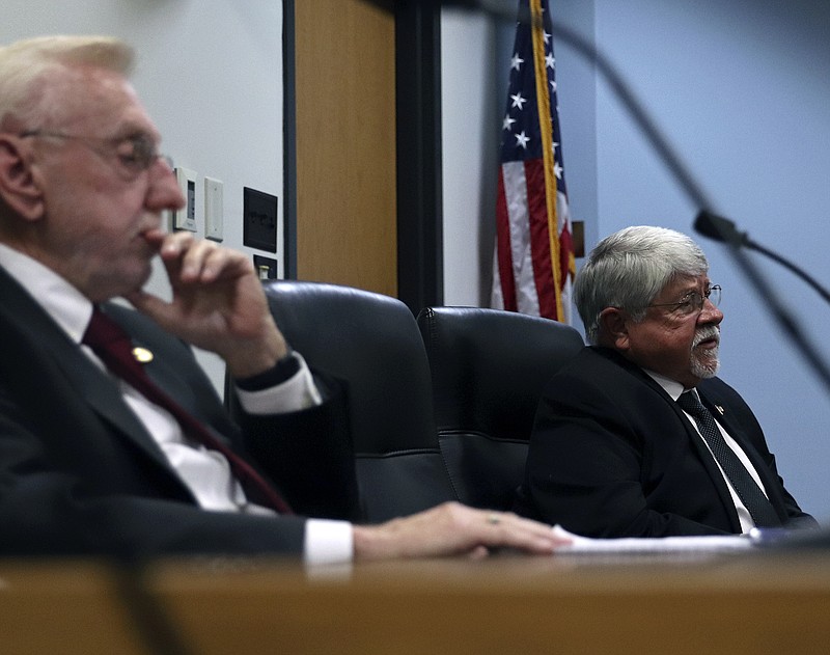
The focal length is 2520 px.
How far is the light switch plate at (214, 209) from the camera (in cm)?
358.0
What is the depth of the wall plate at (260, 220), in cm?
419.6
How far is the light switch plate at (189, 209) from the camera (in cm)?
356.1
